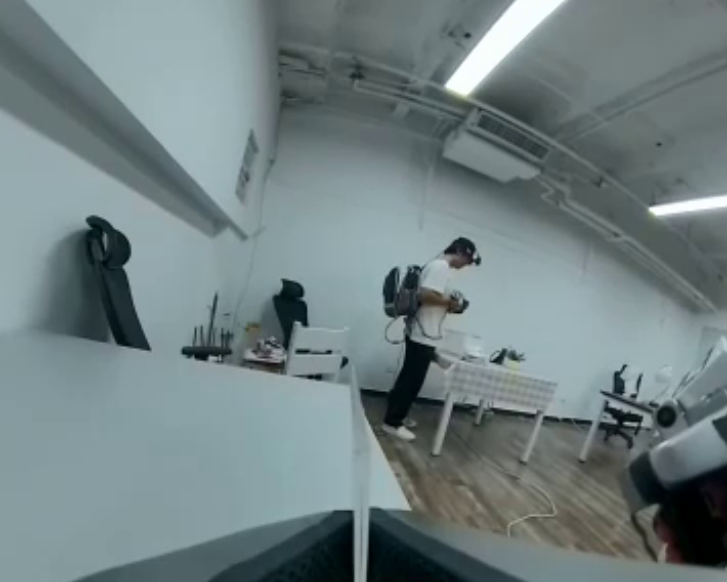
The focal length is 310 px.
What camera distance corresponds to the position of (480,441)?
2.40 meters

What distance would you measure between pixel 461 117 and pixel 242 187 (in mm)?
2088

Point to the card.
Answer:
(357, 486)

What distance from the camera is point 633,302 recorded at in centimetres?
387.4

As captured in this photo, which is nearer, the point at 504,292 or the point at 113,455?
the point at 113,455

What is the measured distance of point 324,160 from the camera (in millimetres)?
3159

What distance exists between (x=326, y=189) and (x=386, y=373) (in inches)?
78.45

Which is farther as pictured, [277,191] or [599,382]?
[599,382]

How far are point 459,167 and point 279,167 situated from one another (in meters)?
1.91

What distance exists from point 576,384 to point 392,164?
3.64 metres

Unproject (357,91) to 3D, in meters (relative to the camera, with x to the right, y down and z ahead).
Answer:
(-0.050, -1.901, 2.823)

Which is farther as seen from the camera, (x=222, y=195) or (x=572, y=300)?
(x=572, y=300)

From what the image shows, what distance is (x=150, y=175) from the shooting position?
1233mm

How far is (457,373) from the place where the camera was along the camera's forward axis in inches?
79.74

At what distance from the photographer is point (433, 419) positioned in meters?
2.78

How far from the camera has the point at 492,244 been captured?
3445mm

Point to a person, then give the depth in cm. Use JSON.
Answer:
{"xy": [426, 341], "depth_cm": 232.2}

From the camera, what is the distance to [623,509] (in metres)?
1.50

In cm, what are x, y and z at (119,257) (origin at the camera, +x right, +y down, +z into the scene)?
(-85.3, -16.0, 94.8)
